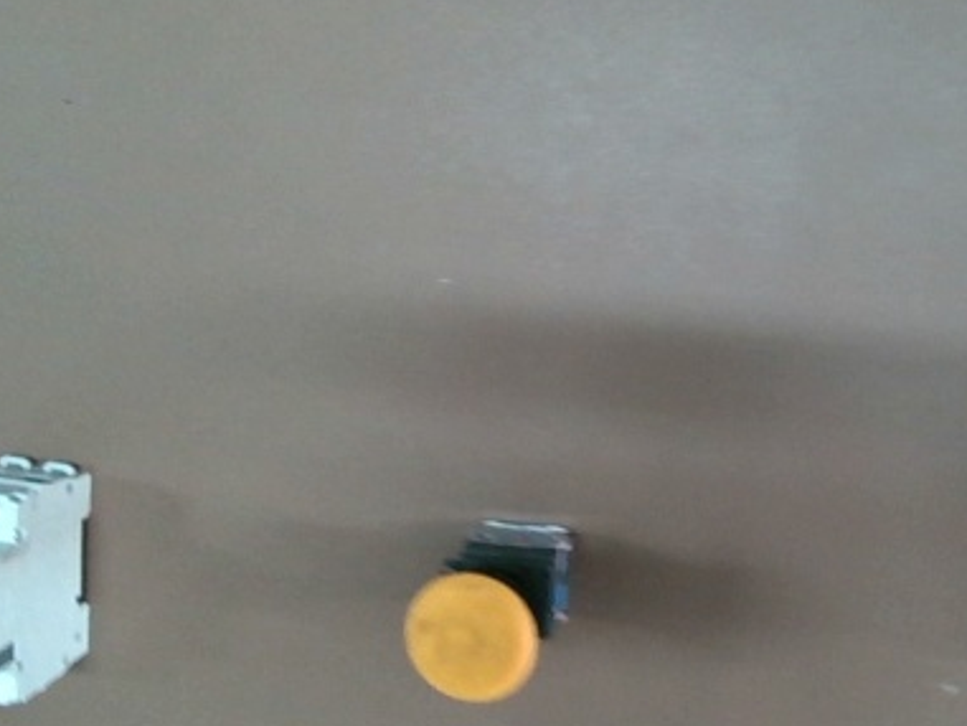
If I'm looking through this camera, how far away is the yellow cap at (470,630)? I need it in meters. 0.285 m
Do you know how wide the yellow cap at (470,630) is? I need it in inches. 1.5 in
